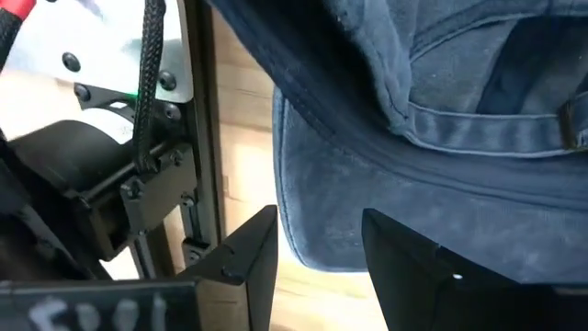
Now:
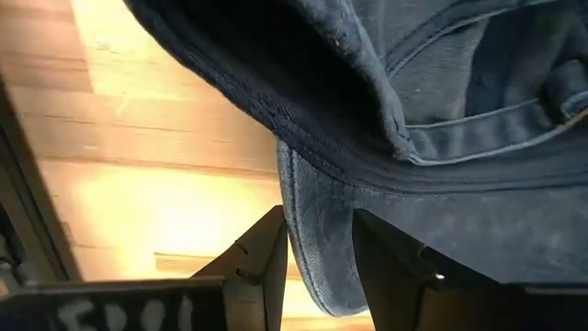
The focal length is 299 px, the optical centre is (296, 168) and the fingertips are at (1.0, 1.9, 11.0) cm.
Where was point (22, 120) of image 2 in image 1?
[218, 92]
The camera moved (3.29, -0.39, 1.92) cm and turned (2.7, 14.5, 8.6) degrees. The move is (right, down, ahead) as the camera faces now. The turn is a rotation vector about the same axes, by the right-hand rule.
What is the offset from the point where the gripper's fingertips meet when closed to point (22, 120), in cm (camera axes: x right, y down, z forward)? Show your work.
In image 1: (218, 92)
Lens distortion: small
Corrected for the turn = (218, 92) rotated by (-2.7, -14.5, -8.6) degrees = (120, 119)
Shift in x = 120 − 22 = 98 px
Pixels from centre = 120 − 296 = -176 px
Depth = (focal length × move right − pixels from centre × move ahead) / shift = (299 × 3.29 − (-176) × 1.92) / 98 = (983.71 − (-337.92)) / 98 = 1321.63 / 98 = 13.5 cm
Right of the camera ≈ -12.6 cm
Down from the camera ≈ -2.2 cm
From the fingertips = (right, down, depth) − fingertips = (-12.6, -2.2, 13.5) − (1.0, 1.9, 11.0) = (-13.6, -4.1, 2.5) cm
Between the fingers? no
